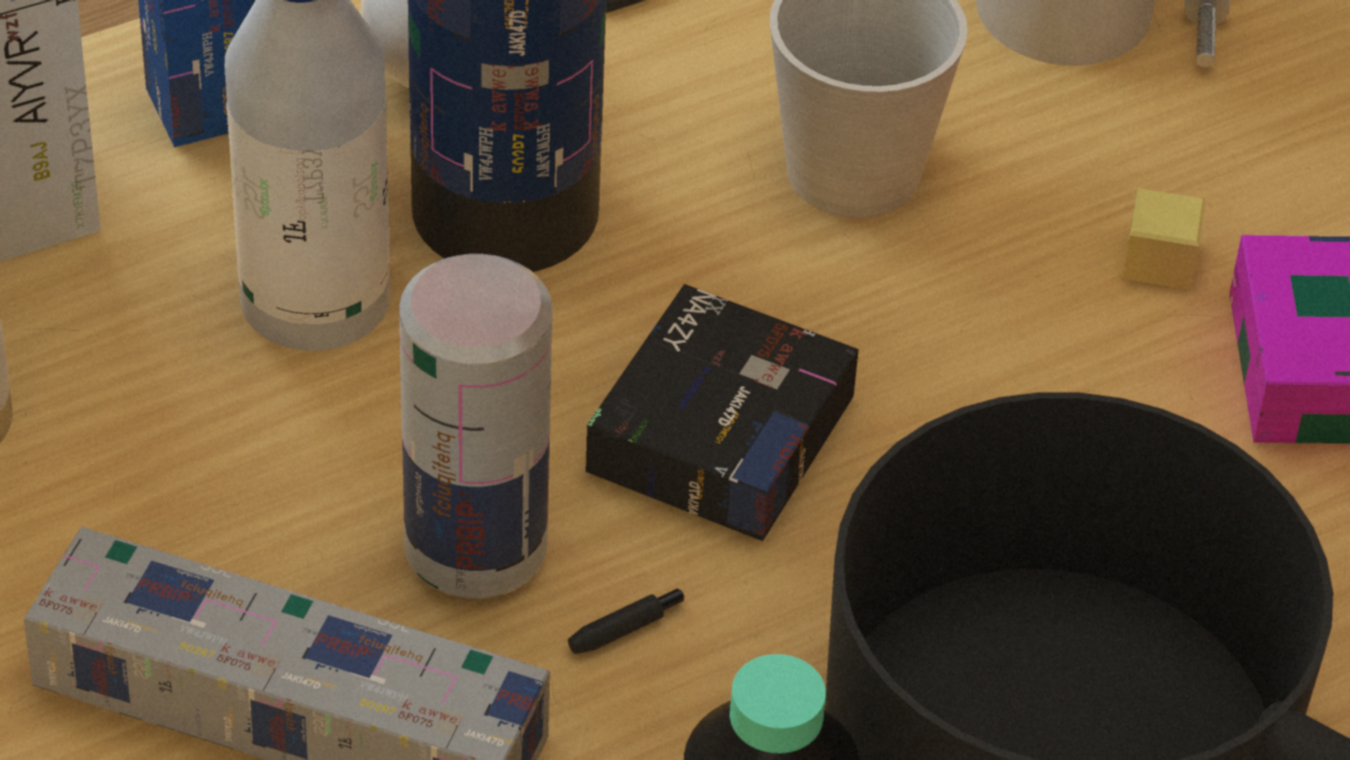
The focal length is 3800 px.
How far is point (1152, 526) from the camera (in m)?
1.382
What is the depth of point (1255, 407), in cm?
146.0
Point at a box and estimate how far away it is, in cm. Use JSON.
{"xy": [721, 411], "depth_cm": 142.7}
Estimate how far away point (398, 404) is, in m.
1.462
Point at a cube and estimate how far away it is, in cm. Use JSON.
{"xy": [1164, 238], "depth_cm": 150.2}
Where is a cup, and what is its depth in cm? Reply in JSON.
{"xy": [858, 125], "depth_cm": 149.2}
